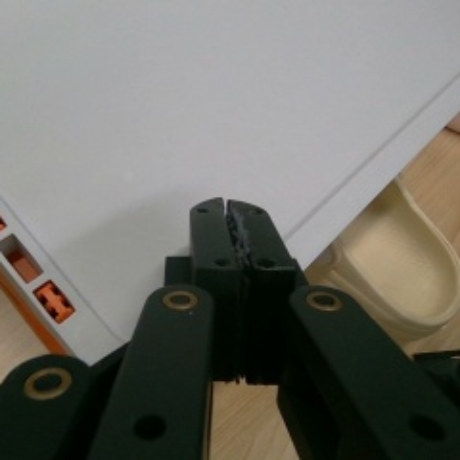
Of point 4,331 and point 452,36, point 4,331 is lower.
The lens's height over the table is 10.6 inches.
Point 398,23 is 6.7 inches above the table.
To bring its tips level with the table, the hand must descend 6.6 inches.
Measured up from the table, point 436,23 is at 6.7 inches.
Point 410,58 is 6.7 inches above the table.
